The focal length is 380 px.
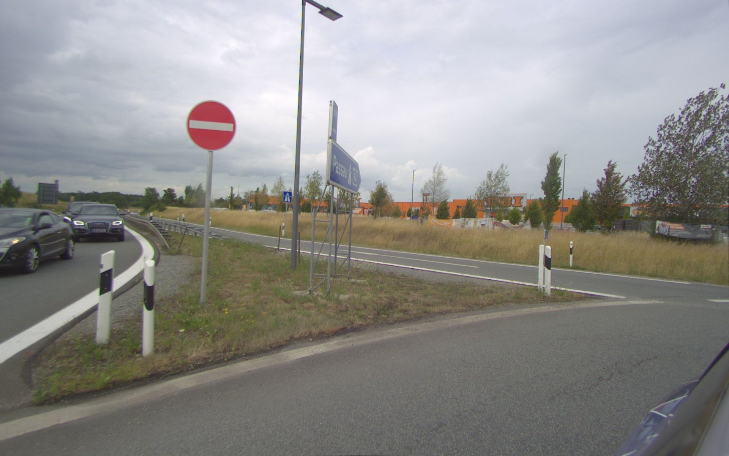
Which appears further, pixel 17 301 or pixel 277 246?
pixel 277 246

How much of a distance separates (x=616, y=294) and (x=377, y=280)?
534 cm

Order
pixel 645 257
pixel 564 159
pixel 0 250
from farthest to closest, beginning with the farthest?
pixel 564 159, pixel 645 257, pixel 0 250

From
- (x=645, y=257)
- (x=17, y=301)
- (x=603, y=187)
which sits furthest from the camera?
(x=603, y=187)

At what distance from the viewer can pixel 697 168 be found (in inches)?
935

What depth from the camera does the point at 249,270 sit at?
9667mm

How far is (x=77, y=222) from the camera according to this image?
52.4 feet

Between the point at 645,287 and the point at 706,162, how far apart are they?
66.1 ft

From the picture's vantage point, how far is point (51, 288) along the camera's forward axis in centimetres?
671

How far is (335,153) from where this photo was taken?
6.94 meters

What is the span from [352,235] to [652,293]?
21126mm

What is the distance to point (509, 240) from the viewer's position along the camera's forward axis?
72.2 feet

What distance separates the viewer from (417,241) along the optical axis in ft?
78.0

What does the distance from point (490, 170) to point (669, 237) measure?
1502 centimetres

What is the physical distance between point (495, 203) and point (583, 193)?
11939mm

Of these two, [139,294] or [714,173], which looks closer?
[139,294]

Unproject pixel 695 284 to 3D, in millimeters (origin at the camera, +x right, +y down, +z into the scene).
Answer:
(9503, 1663, 10663)

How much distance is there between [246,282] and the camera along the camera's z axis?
8064 mm

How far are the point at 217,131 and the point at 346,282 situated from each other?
168 inches

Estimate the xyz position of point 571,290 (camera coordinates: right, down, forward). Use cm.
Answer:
(460, 139, 818)

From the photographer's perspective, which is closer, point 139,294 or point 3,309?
point 3,309

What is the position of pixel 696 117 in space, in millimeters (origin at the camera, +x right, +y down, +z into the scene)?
(21856, -6580, 24437)

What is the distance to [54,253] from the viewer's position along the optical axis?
31.5 feet
